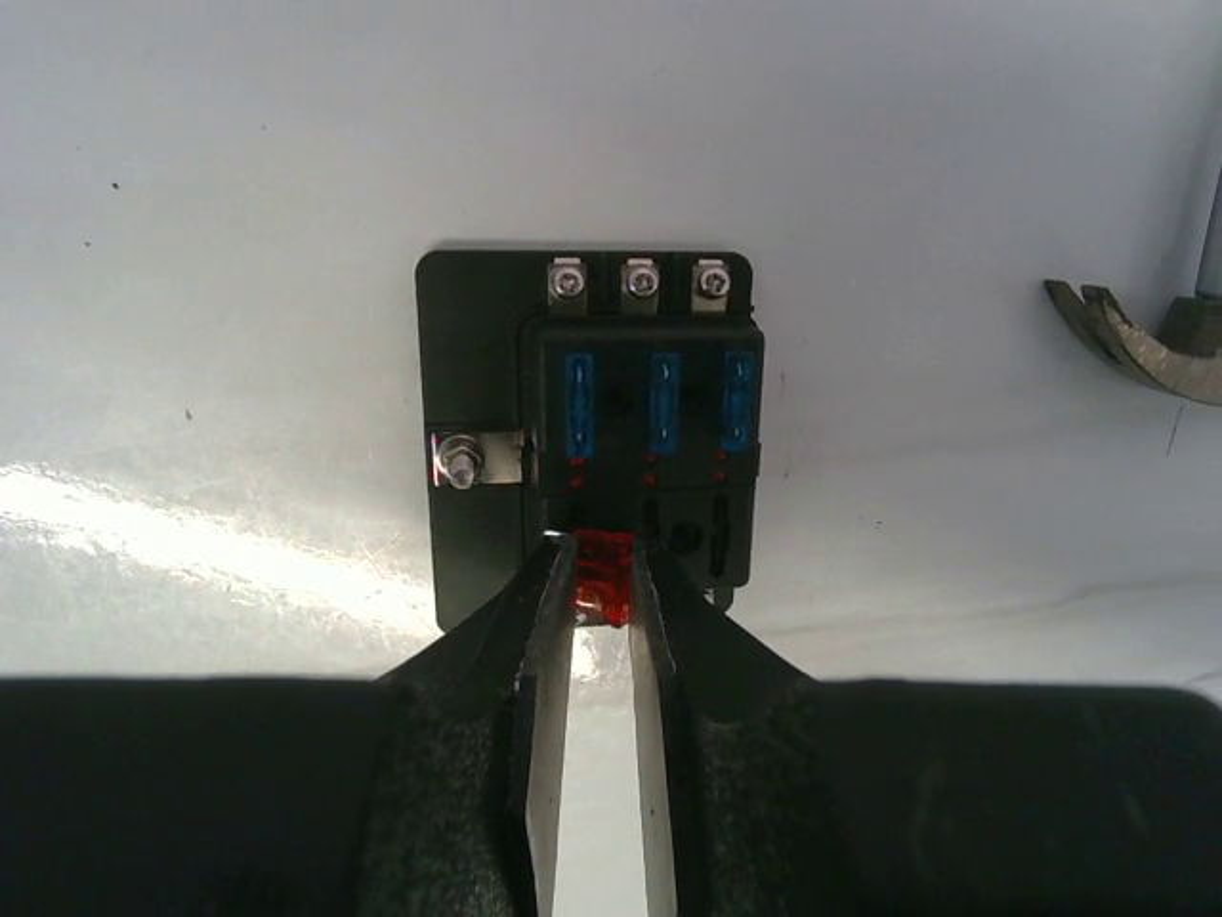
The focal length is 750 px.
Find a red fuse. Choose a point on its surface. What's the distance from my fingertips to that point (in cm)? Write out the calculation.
Where the fingertips would meet: pixel (587, 554), depth: about 14.9 cm
Red fuse: pixel (604, 553), depth: about 15.0 cm
Ahead = object depth - fingertip depth = 15.0 - 14.9 = 0.1 cm
Right of the fingertips: about 0.3 cm
Down from the fingertips: about 0.0 cm
Total distance = sqrt(ahead^2 + right^2 + down^2) = sqrt(0.1^2 + 0.3^2 + 0.0^2) = 0.3 cm
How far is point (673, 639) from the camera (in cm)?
9.2
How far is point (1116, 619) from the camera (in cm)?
21.1
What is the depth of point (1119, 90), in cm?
16.7
